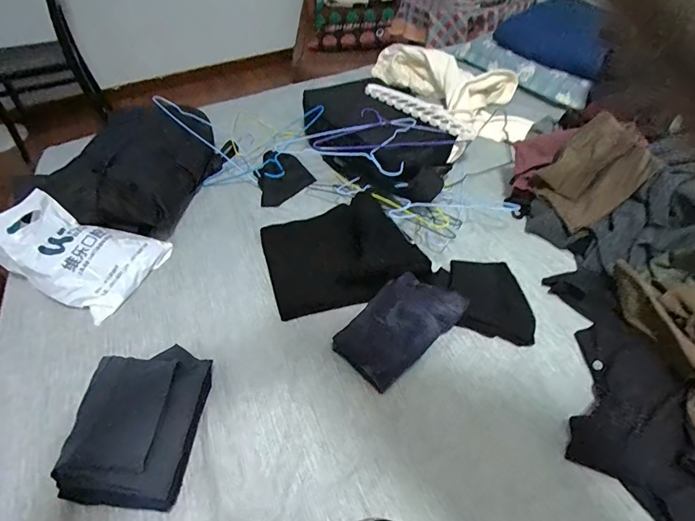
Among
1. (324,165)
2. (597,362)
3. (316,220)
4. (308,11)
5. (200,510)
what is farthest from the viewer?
(308,11)

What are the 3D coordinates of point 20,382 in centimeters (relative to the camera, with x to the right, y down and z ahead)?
(-58.0, 21.6, 70.1)

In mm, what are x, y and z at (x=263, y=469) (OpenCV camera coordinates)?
(-125, 309, 603)

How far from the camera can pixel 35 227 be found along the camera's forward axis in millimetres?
828

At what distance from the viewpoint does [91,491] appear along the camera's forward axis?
1.692 ft

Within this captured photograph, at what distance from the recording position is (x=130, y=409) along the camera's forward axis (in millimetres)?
578

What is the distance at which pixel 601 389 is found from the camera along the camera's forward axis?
26.57 inches

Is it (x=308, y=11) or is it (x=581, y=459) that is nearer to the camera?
(x=581, y=459)

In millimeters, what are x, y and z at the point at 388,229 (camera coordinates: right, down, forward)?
(82, -63, 843)

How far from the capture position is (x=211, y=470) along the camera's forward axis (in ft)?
1.966

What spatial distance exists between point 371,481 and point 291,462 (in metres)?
0.120

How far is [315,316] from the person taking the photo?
31.23 inches

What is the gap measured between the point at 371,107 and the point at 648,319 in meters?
0.805

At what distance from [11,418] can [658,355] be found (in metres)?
1.056

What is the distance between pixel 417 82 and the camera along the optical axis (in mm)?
1416

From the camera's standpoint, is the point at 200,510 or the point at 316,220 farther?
the point at 316,220

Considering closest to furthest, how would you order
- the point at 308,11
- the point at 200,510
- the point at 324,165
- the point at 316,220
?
the point at 200,510, the point at 316,220, the point at 324,165, the point at 308,11

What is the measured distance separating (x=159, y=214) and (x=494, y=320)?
826 mm

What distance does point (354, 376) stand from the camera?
0.698 meters

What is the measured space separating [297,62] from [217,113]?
49.43 inches

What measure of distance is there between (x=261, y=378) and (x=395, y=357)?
0.234 meters

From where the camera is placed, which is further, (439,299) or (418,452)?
(439,299)

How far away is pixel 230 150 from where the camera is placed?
3.904 feet
